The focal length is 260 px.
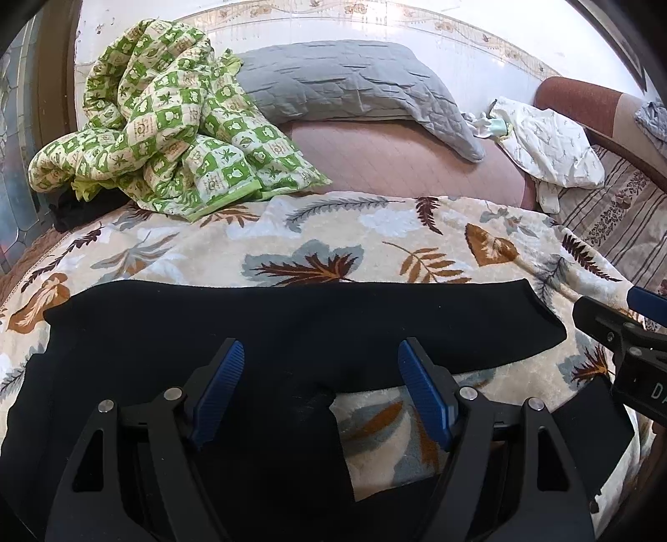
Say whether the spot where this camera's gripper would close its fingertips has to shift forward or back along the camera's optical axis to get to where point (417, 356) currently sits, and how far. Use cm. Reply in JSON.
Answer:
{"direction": "back", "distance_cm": 3.3}

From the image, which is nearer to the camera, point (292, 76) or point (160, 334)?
point (160, 334)

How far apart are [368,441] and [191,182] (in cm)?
43.7

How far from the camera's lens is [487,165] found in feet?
1.626

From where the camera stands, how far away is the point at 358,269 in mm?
296

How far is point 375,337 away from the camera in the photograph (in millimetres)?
198

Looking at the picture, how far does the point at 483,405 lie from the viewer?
0.063 meters

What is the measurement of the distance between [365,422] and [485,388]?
11.1 cm

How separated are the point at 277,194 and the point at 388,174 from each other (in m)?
0.252

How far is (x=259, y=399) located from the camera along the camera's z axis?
5.75 inches

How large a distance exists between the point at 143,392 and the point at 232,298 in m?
0.110

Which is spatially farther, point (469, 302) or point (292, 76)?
point (292, 76)

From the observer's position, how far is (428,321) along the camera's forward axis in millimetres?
220

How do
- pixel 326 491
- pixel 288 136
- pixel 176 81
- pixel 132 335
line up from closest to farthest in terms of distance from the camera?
pixel 326 491 < pixel 132 335 < pixel 176 81 < pixel 288 136

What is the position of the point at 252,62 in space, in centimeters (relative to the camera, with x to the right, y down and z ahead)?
(-17.1, -53.0, 47.2)

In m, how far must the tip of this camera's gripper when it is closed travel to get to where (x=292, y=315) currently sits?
0.077

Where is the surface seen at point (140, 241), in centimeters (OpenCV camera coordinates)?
(-27.2, -4.6, 31.7)

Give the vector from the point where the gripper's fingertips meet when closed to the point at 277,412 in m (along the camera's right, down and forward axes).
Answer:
(-0.027, 0.053, 0.011)

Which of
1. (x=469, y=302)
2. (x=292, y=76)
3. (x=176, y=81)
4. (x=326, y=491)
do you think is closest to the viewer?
(x=326, y=491)

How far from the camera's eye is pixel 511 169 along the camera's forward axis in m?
0.496

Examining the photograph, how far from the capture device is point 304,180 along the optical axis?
0.428 metres

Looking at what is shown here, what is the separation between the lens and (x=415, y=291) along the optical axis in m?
0.250

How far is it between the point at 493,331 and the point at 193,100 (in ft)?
1.743

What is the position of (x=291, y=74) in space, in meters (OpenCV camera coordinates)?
(-0.058, -0.397, 0.401)

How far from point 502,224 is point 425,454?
0.465 m

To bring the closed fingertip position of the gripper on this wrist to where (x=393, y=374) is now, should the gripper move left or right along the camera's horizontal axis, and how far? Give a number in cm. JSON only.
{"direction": "right", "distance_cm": 5.5}

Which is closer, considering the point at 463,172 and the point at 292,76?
the point at 292,76
